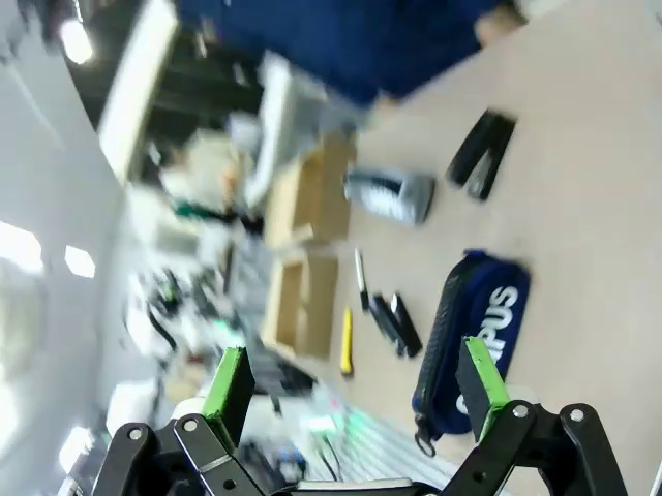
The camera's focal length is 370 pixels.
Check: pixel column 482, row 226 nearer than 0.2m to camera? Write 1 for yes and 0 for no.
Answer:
0
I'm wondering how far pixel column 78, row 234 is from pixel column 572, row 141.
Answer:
4.75m
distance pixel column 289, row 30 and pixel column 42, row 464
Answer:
4.20m
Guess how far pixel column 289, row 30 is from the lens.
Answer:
0.63m
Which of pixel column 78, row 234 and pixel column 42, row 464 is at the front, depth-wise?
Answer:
pixel column 42, row 464
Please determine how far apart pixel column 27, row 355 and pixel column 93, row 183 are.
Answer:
2.50m
